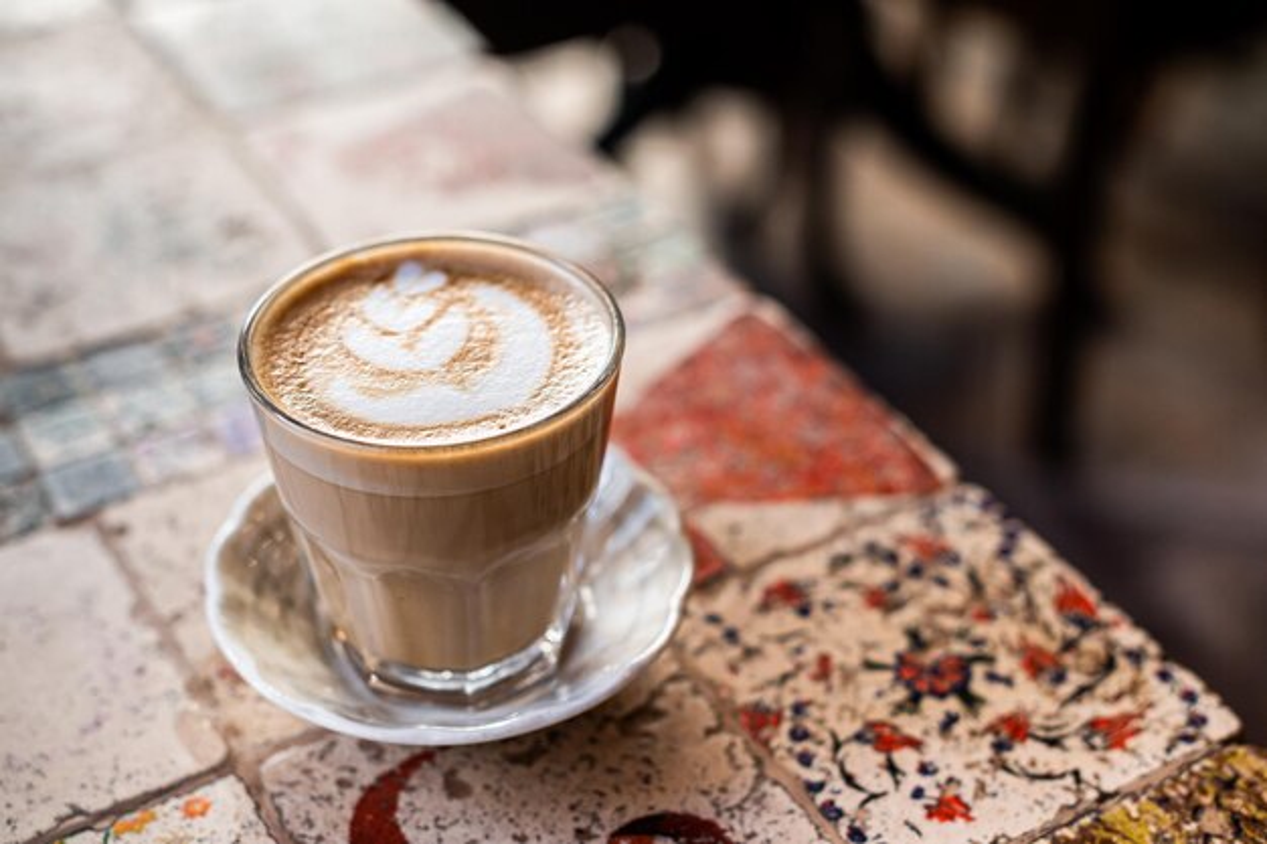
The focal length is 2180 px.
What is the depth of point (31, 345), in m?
0.663
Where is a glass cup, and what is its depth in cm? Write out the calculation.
Location: (446, 507)
Opposite edges: (417, 239), (458, 697)
Size in the image = √((458 − 417)² + (697 − 239)²) = 460 px
Actual size ≈ 10.8 cm
Distance from the camera = focal length × actual size ÷ size in the image = 2180 × 10.8 ÷ 460 = 51.2 cm
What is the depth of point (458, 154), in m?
0.757
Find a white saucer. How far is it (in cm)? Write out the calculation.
Location: (353, 707)
Opposite edges: (215, 638), (681, 602)
Size in the image = √((681 − 215)² + (638 − 602)²) = 467 px
Actual size ≈ 11.6 cm
Distance from the camera = focal length × actual size ÷ size in the image = 2180 × 11.6 ÷ 467 = 54.1 cm
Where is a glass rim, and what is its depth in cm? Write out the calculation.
Location: (411, 239)
Opposite edges: (237, 353), (622, 320)
Size in the image = √((622 − 237)² + (353 − 320)²) = 386 px
Actual size ≈ 9.1 cm
Distance from the camera = focal length × actual size ÷ size in the image = 2180 × 9.1 ÷ 386 = 51.4 cm
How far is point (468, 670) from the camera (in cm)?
53.4
